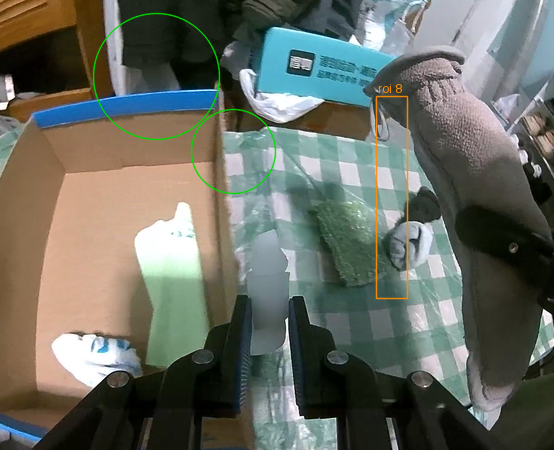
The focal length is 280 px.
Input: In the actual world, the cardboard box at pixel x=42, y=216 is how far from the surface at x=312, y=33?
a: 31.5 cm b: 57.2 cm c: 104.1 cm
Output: b
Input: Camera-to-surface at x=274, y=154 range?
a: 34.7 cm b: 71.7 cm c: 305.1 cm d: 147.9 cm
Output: a
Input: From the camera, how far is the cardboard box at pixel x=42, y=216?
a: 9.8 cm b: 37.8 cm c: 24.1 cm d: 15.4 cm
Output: c
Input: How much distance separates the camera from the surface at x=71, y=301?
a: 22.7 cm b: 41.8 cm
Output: a
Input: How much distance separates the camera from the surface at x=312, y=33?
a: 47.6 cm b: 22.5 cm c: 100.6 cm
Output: a
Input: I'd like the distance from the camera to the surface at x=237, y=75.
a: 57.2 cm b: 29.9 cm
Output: a
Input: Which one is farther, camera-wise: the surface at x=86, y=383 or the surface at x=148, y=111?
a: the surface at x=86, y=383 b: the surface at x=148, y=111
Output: b
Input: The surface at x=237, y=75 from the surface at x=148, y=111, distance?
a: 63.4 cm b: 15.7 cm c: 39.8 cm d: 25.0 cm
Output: c
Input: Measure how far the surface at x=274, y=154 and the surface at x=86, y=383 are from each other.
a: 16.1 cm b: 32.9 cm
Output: b
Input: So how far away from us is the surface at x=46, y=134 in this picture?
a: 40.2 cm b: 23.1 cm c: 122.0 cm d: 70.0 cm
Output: b
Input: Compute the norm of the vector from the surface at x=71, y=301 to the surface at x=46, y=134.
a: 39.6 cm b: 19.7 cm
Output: b
